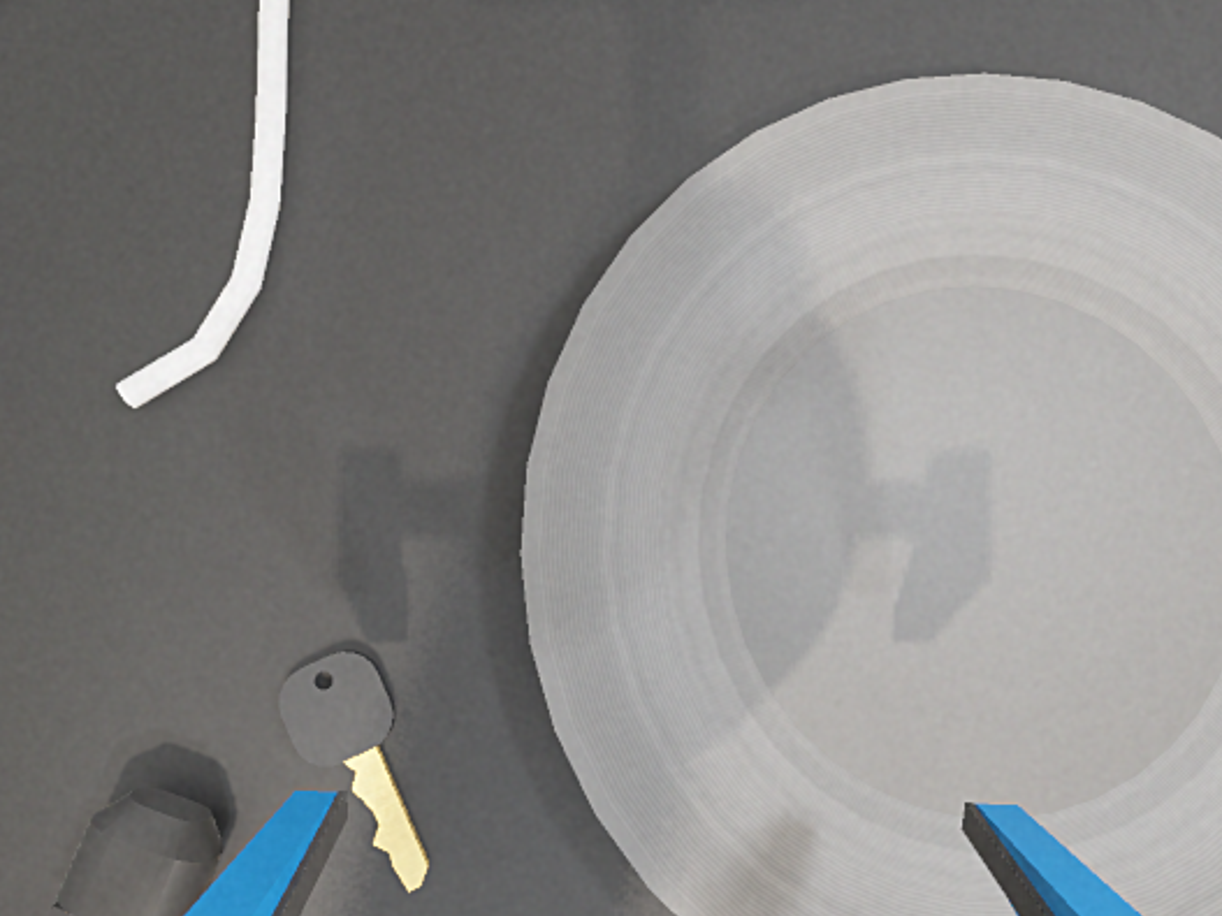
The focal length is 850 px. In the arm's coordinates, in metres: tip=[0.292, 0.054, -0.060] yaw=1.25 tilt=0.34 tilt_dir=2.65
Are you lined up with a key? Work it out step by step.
Key: at (353, 740)
Spot straight below the gripper: (635, 767)
Offset right in the picture ≈ -0.060 m
Offset up in the picture ≈ 0.003 m
Picture right, in the arm's axes = (cos(yaw), sin(yaw)) = (cos(1.25), sin(1.25)) = (0.315, 0.949)
Picture up, in the arm's axes = (-sin(yaw), cos(yaw)) = (-0.949, 0.315)
Move = offset right * picture right + offset up * picture up = -0.060 * (0.315, 0.949) + 0.003 * (-0.949, 0.315) = (-0.022, -0.056) m
New position = tip + move = (0.292, 0.054) + (-0.022, -0.056) = (0.270, -0.002) m
Distance to move = sqrt((-0.022)^2 + (-0.056)^2) = 0.060 m
Lined up (within 0.02 m)? 0.060 >= 0.02, so no
